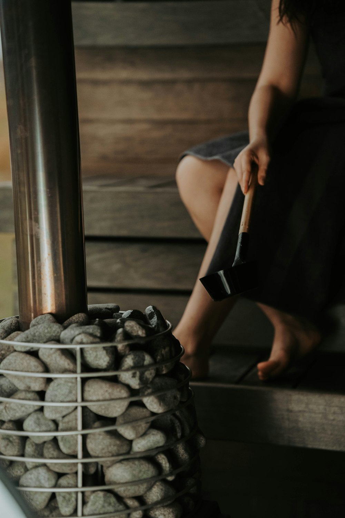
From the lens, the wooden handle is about 2.0 m away.
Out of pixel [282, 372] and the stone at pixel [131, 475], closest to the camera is the stone at pixel [131, 475].
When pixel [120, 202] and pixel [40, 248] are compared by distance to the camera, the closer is pixel [40, 248].
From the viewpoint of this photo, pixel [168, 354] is 1.7 m away.
